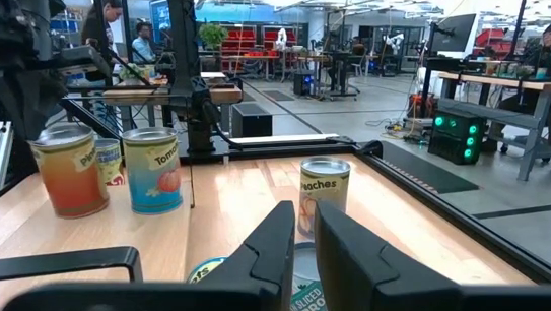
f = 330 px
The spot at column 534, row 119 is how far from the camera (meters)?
2.631
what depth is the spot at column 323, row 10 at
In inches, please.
187.4
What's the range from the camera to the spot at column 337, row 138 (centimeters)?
88.2
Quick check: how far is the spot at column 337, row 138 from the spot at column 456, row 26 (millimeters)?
2655
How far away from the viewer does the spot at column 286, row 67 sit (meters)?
5.021
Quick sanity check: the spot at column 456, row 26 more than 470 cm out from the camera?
Nope.
